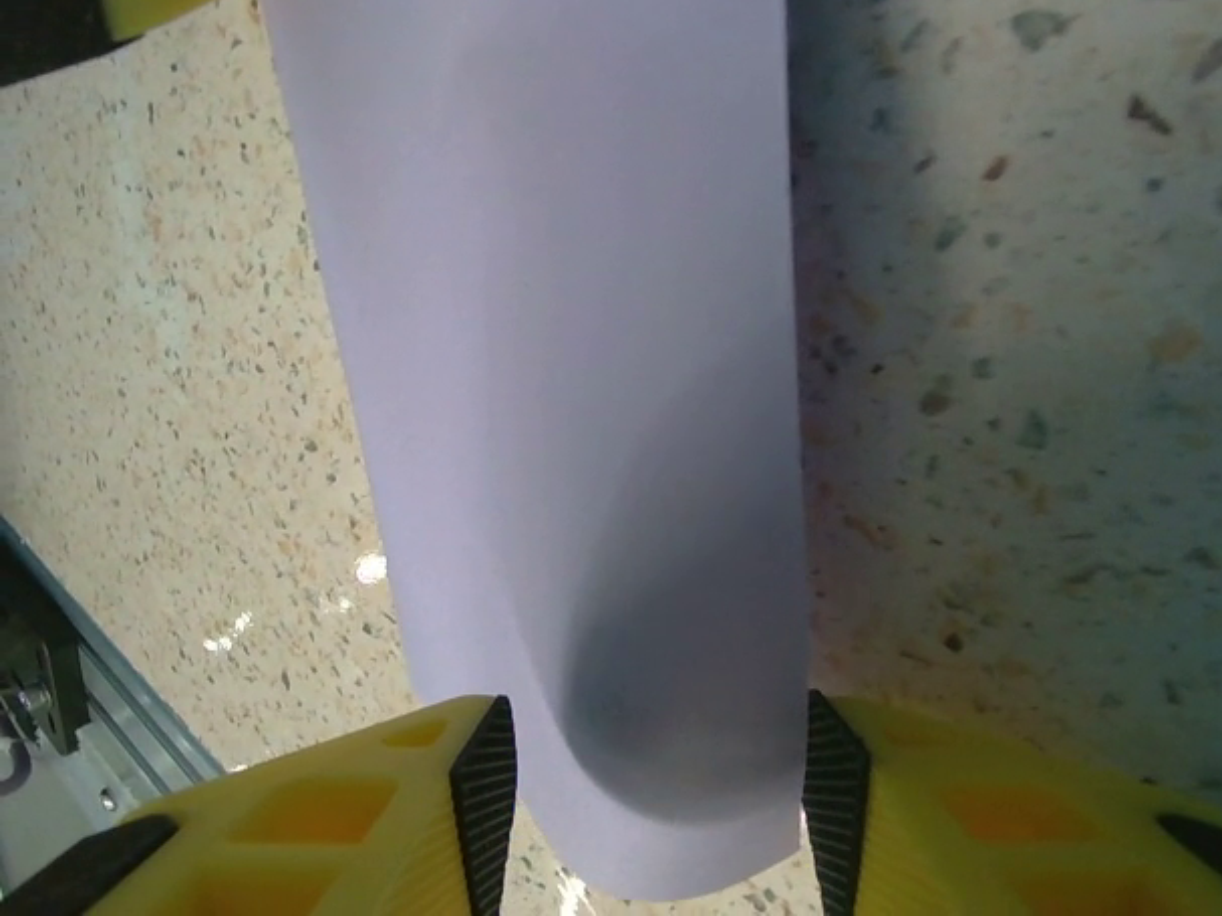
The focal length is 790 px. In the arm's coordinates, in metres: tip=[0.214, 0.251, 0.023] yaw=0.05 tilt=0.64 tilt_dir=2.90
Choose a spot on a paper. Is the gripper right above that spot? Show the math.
Paper: at (538, 135)
Where the gripper would land: (692, 703)
Offset right in the picture ≈ -0.019 m
Offset up in the picture ≈ 0.068 m
Picture right, in the arm's axes = (cos(yaw), sin(yaw)) = (cos(0.05), sin(0.05)) = (0.999, 0.050)
Picture up, in the arm's axes = (-sin(yaw), cos(yaw)) = (-0.050, 0.999)
Move = offset right × picture right + offset up × picture up = -0.019 × (0.999, 0.050) + 0.068 × (-0.050, 0.999) = (-0.022, 0.067) m
Target = tip + move = (0.214, 0.251) + (-0.022, 0.067) = (0.192, 0.318) m
Length of the move = √((-0.022)² + 0.067²) = 0.071 m
Lined up (within 0.02 m)? 0.071 ≥ 0.02, so no
